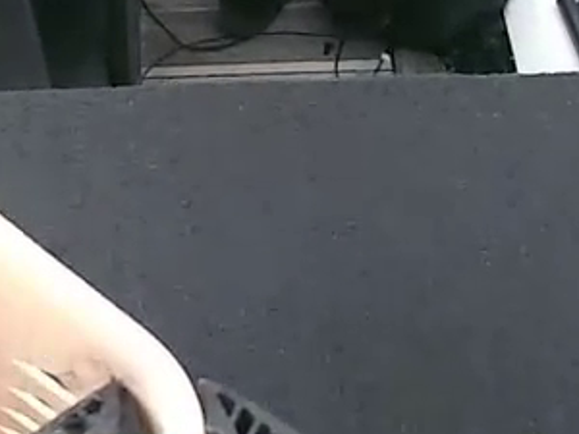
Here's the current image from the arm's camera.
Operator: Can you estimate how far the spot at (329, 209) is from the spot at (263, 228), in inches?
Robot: I get 1.1 inches.
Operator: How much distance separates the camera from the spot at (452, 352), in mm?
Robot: Close to 311 millimeters.
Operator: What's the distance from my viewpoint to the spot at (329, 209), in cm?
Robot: Depth: 35.0 centimeters.
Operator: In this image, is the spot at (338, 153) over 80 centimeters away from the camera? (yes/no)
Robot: No.
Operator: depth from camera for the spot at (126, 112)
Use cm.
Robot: Close to 38.7 centimeters.
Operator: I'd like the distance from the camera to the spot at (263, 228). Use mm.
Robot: Looks like 346 millimeters.
